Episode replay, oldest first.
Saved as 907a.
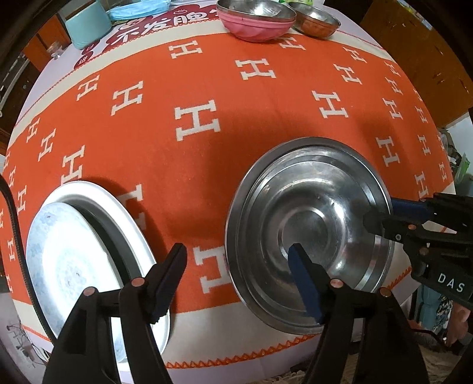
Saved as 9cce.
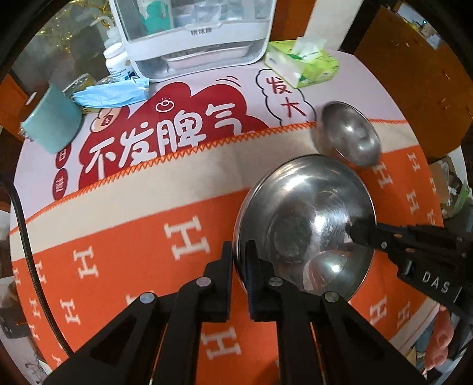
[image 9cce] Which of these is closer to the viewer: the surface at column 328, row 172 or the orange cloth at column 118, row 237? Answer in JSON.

{"value": "surface at column 328, row 172"}

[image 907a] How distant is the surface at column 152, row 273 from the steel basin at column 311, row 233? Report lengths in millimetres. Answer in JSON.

{"value_mm": 136}

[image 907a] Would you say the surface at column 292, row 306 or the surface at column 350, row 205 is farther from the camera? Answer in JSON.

{"value": "surface at column 350, row 205"}

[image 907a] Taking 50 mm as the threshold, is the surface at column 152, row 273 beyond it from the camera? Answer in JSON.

{"value": true}

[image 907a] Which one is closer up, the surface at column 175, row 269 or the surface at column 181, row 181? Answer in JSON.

{"value": "surface at column 175, row 269"}

